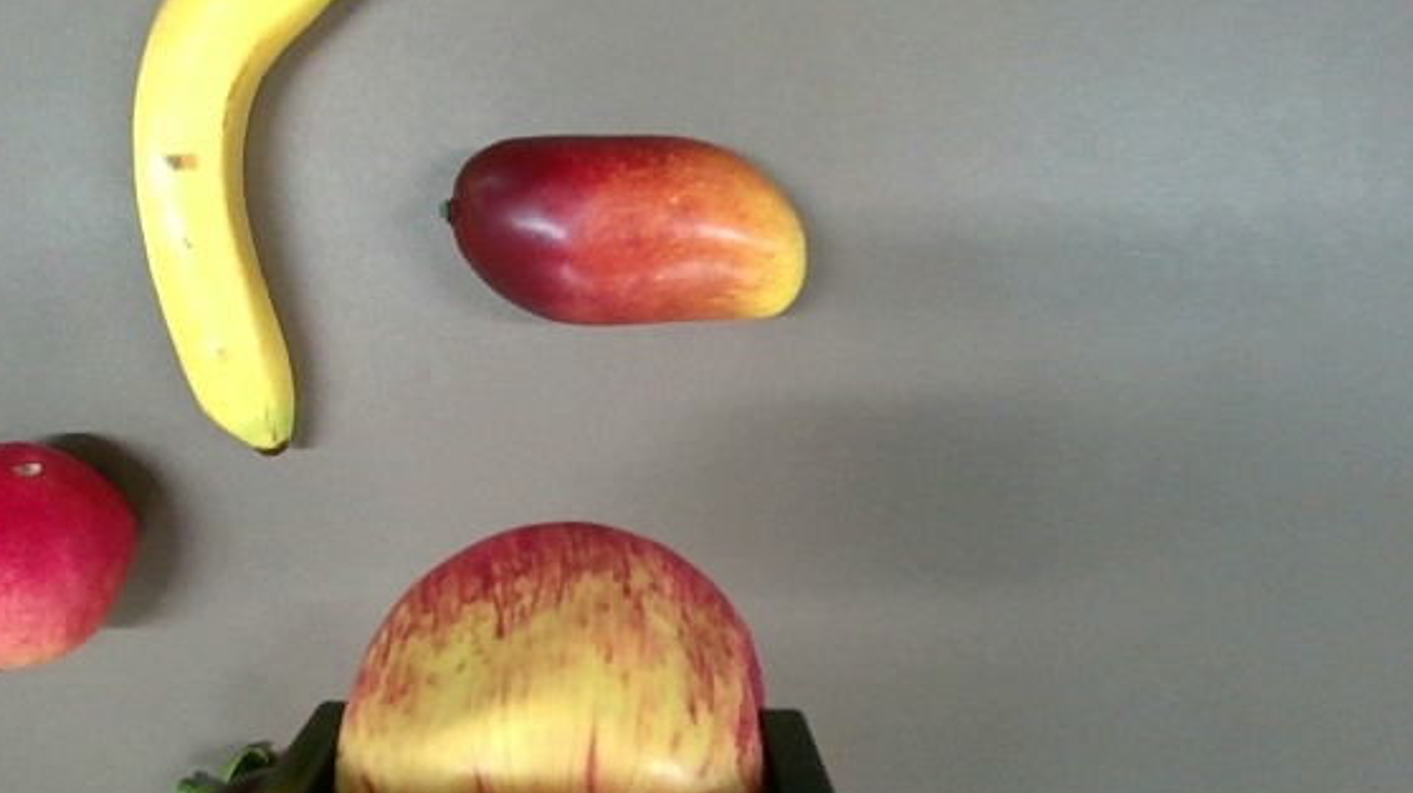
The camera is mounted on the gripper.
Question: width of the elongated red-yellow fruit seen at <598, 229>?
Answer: 2.4 inches

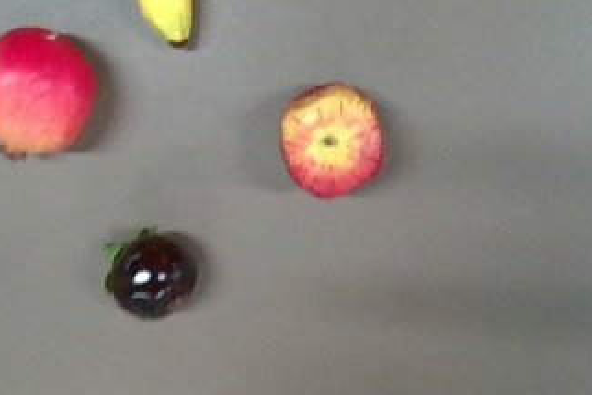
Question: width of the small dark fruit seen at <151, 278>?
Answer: 2.3 inches

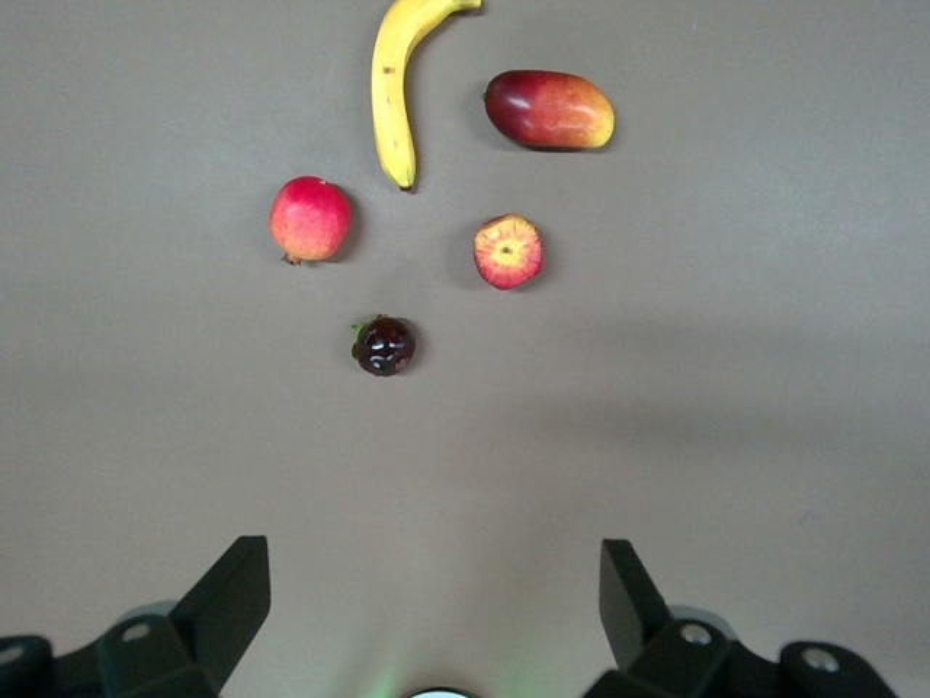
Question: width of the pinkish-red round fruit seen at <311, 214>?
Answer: 2.9 inches

